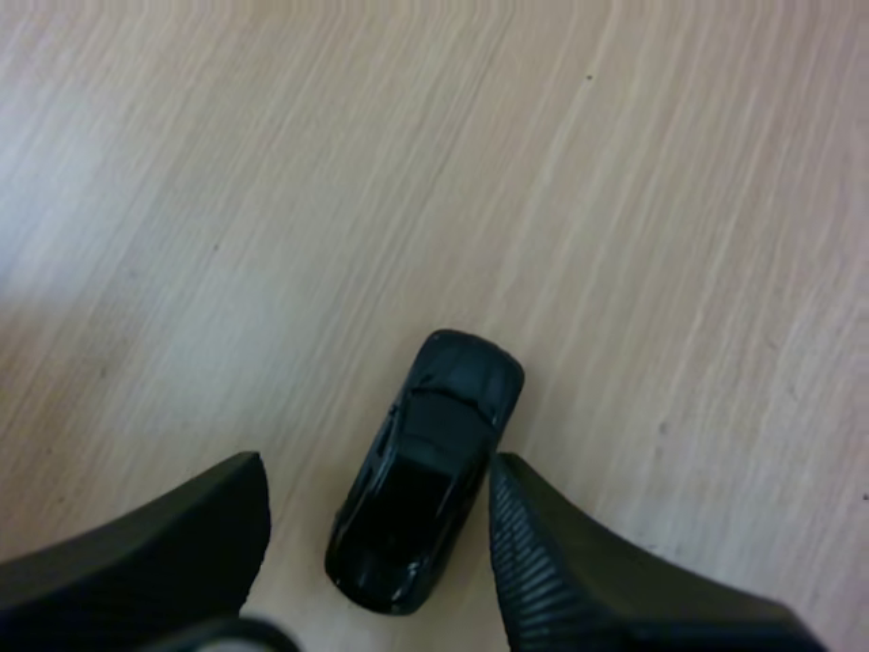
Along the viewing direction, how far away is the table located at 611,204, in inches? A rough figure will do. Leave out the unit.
6
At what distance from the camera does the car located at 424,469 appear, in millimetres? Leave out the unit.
120
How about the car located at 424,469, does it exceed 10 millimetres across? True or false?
True.
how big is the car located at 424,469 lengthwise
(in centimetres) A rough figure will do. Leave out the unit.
7
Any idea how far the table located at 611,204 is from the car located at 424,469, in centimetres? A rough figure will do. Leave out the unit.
9
